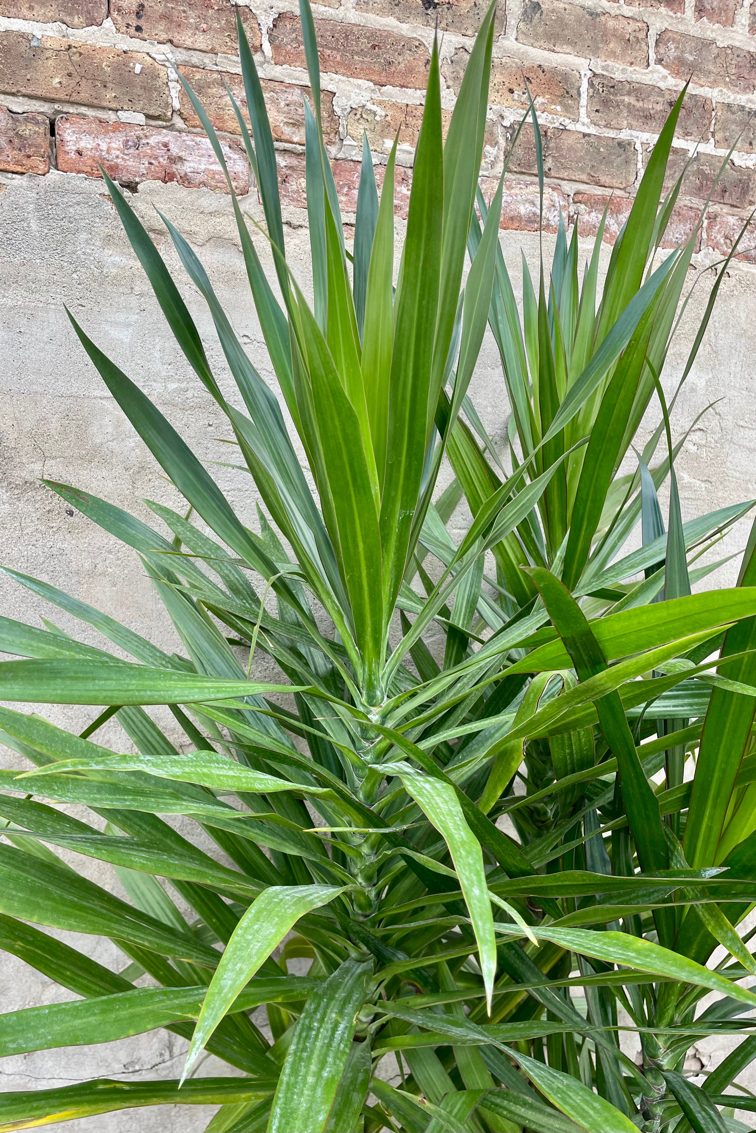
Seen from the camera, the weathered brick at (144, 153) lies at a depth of 1052 mm.
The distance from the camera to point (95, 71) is 1036 mm.
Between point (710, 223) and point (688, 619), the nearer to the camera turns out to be point (688, 619).
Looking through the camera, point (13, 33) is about 1012 mm away.
